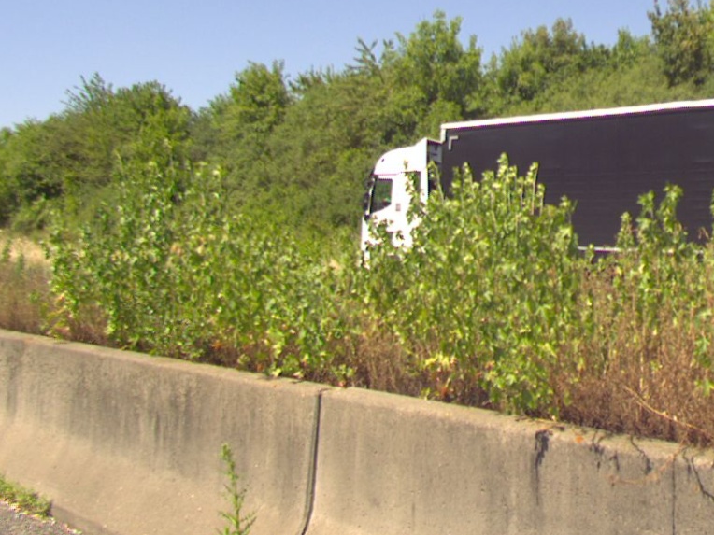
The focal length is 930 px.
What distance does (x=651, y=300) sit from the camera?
3249mm

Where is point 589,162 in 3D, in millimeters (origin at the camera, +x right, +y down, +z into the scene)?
(4348, -1914, 17116)

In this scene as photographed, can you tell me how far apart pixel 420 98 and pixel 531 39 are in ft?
40.6

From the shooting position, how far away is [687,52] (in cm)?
3082

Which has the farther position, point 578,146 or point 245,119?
point 245,119

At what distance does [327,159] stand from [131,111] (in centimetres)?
2592

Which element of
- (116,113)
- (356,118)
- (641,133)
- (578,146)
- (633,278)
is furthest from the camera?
(116,113)

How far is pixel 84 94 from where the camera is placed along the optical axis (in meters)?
69.1

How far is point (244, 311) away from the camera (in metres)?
4.44

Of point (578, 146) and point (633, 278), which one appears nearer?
point (633, 278)

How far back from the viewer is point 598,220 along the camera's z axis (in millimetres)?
3154

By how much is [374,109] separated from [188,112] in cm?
1899

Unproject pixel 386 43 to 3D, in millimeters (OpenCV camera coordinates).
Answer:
(1481, -10578, 45449)

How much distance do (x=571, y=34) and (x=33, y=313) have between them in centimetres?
4741

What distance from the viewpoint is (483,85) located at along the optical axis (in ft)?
146

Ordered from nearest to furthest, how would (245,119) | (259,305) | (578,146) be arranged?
(259,305), (578,146), (245,119)

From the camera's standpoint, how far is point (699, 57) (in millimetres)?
32255

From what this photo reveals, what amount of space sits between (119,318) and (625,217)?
9.07 feet

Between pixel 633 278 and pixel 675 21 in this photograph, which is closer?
pixel 633 278

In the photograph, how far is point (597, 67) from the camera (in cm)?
4299

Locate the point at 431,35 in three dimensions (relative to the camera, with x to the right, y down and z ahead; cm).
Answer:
(345, -1057, 4341)

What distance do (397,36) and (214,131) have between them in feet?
56.1

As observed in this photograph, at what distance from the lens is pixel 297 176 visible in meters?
45.6
